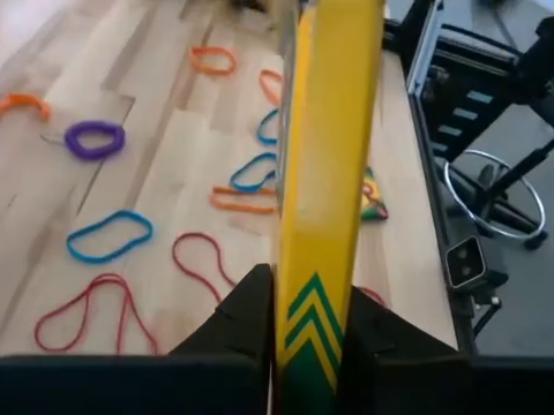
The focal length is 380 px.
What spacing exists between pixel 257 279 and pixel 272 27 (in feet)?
1.912

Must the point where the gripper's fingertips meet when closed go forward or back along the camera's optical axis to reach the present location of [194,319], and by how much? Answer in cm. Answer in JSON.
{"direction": "forward", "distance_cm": 18.6}

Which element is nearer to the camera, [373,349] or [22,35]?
[373,349]

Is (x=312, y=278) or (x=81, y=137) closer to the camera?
(x=312, y=278)

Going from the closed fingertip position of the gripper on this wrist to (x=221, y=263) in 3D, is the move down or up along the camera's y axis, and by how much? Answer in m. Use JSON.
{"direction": "down", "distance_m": 0.030}

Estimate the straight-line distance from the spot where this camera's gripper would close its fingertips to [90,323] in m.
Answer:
0.226

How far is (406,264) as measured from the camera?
39.1 centimetres

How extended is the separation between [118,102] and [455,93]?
58.4 centimetres

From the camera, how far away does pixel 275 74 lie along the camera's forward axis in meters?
0.520

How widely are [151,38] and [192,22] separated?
7.8 cm

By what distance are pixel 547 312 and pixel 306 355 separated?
1.855 meters

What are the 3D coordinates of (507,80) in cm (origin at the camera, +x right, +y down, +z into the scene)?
(39.9, -22.2, 67.2)

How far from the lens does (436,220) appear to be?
1.441 feet

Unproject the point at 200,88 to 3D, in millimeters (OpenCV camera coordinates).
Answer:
(-96, -148, 459)

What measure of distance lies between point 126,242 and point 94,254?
0.090ft

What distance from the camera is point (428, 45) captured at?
59.1 centimetres

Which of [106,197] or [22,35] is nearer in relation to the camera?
[106,197]

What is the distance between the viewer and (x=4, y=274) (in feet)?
0.894

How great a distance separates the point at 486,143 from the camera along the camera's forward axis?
2001mm

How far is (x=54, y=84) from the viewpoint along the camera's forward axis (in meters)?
0.397

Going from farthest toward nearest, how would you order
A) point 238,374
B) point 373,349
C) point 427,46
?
point 427,46
point 373,349
point 238,374

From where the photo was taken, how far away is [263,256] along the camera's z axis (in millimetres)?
348

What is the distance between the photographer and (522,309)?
1.501 metres

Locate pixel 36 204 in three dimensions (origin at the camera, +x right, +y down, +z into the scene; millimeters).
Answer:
(-210, -2, 312)

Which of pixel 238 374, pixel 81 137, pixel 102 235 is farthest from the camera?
pixel 81 137

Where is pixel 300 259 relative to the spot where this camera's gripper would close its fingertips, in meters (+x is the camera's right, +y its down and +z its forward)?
(0.000, -0.011, -0.046)

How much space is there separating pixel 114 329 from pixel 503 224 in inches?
68.00
